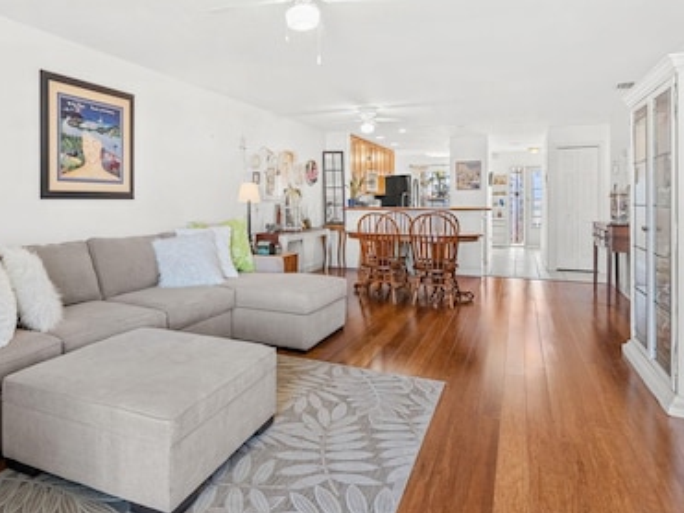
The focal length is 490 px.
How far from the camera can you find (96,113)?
3607 millimetres

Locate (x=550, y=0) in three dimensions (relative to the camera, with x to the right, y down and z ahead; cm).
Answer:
(122, -154, 303)

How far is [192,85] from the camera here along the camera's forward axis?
15.6 feet

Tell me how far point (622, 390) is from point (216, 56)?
3.67 metres

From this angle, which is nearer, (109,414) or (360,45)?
(109,414)

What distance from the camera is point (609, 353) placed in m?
4.08

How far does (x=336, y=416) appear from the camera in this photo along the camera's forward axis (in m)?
2.77

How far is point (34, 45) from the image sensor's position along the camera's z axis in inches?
120

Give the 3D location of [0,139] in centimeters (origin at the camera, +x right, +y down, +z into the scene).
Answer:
(-224, -77, 290)

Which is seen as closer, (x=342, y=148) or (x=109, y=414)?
(x=109, y=414)

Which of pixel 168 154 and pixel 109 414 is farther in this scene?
pixel 168 154

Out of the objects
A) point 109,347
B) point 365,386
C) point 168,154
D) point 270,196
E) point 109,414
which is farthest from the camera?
point 270,196

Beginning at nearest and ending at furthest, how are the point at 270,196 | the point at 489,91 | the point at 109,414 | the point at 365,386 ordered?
the point at 109,414
the point at 365,386
the point at 489,91
the point at 270,196

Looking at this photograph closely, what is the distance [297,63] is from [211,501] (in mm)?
3446

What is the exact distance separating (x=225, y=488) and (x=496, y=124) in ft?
22.5

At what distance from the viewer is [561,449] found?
100 inches

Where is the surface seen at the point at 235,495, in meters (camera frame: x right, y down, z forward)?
(-0.44, 0.93, 2.01)

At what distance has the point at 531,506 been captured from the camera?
209cm

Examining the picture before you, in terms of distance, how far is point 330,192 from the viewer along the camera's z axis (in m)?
8.58

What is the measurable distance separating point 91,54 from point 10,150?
1.06 m

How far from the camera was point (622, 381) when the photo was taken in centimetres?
350

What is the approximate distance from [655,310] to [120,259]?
3.62 m

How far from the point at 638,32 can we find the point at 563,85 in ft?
5.03
